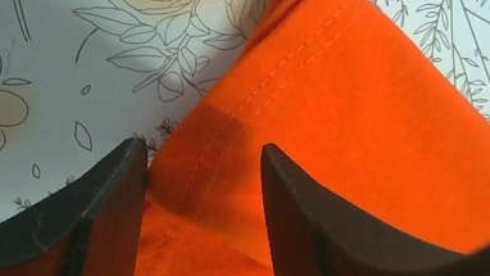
Measured left/right from the fingertips, the orange cloth at (330,82) sits 42mm right.
In the gripper's forward direction, the gap from the tips to the orange cloth at (330,82) measures 25mm.
